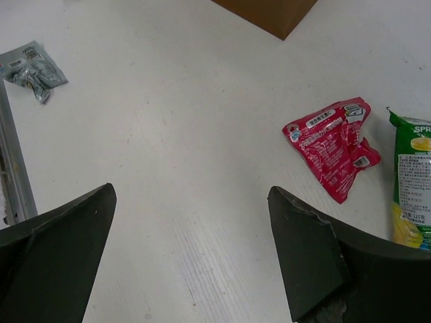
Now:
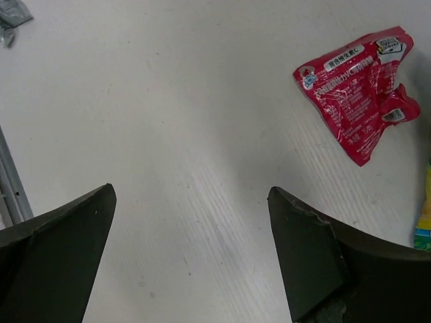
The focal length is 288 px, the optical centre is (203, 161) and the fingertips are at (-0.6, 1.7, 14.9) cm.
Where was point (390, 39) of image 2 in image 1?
[353, 106]
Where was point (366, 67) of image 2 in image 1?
[338, 125]
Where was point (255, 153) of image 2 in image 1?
[253, 193]
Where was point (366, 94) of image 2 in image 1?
[339, 146]
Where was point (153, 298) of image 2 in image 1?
out of view
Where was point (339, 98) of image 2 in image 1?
[319, 149]
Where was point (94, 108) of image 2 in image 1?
[114, 155]
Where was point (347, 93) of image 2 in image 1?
[325, 145]
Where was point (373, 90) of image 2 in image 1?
[344, 143]
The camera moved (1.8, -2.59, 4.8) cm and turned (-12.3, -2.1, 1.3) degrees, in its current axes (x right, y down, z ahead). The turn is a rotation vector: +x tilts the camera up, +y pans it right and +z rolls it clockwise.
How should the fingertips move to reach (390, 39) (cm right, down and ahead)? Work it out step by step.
Same point in image 1: (353, 106)
Lens distortion: small
Without the rotation = (353, 106) rotated by (12.3, 2.1, -1.3) degrees = (376, 32)
Shift in x = 376 - 390 = -14 px
Pixels from centre = 376 - 203 = 173 px
Depth = (focal length * move right - pixels from centre * move ahead) / shift = (288 * 1.8 - 173 * 4.8) / (-14) = (518.4 - 830.4) / (-14) = -312 / (-14) = 22.3 cm
Right of the camera ~ 14.7 cm
Down from the camera ~ -9.5 cm
From the fingertips = (right, down, depth) - fingertips = (14.7, -9.5, 22.3) - (-0.6, 1.7, 14.9) = (15.3, -11.2, 7.4) cm
Between the fingers? no
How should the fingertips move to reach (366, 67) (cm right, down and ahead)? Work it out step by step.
Same point in image 1: (338, 125)
Lens distortion: small, but the parallax is too slight for a reliable depth
Depth ~ 22.2 cm
Right of the camera ~ 12.8 cm
Down from the camera ~ -7.3 cm
From the fingertips = (right, down, depth) - fingertips = (12.8, -7.3, 22.2) - (-0.6, 1.7, 14.9) = (13.4, -9.0, 7.3) cm
Between the fingers? no
